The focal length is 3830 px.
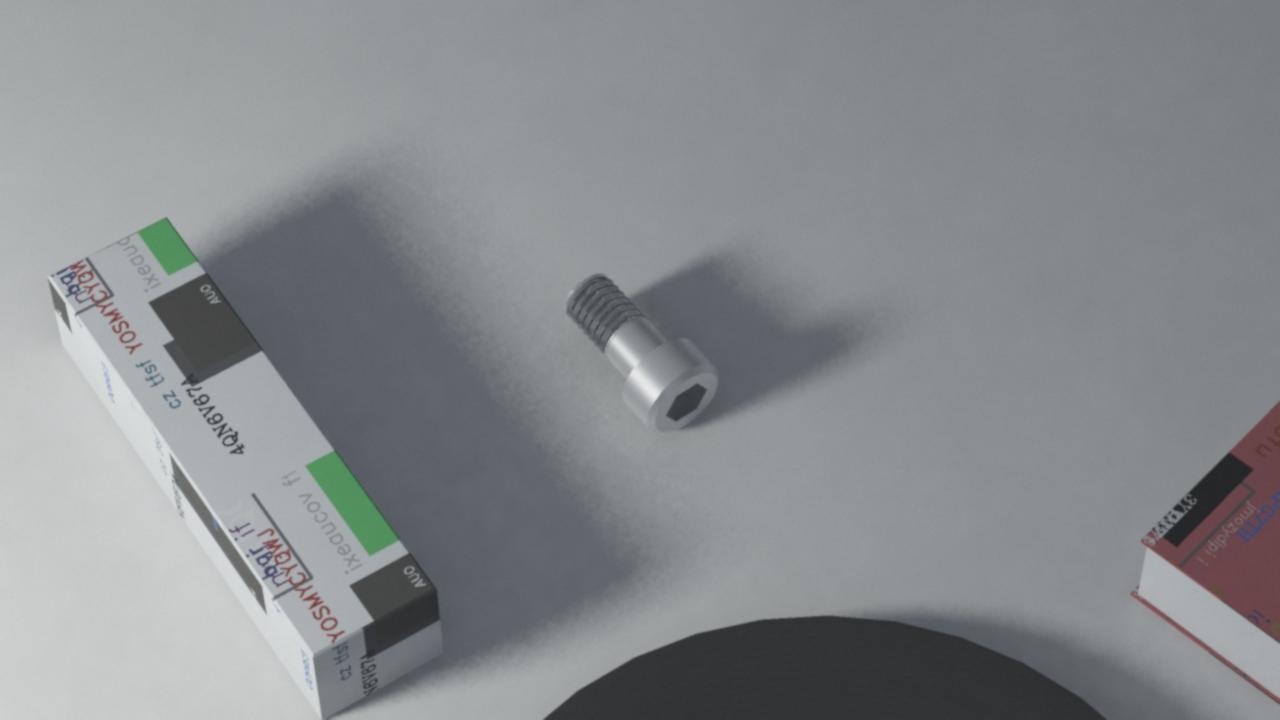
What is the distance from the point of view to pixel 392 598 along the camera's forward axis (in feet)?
4.054

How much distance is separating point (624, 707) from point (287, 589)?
0.116 meters

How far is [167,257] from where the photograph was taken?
1.314 meters

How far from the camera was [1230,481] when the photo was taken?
126.8 centimetres

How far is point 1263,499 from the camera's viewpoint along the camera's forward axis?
49.77 inches

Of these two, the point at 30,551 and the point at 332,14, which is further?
the point at 332,14

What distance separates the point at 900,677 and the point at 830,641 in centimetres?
2.6

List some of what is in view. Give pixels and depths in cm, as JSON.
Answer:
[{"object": "box", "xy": [247, 468], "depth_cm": 126.4}]

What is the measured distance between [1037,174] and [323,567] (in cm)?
31.5

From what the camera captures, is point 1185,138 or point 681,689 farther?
point 1185,138

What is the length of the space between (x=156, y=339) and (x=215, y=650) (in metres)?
0.108

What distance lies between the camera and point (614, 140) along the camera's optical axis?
1.395 metres

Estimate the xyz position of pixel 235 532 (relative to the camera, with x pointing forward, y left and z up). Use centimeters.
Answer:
(125.0, 13.2, -5.6)

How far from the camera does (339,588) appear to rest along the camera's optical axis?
1238 millimetres

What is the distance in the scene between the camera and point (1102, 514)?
130.2 centimetres

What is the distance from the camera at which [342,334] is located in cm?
134.6

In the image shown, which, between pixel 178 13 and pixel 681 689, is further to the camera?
pixel 178 13

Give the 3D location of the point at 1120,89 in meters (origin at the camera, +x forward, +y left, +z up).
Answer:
(1.407, -0.177, 0.099)
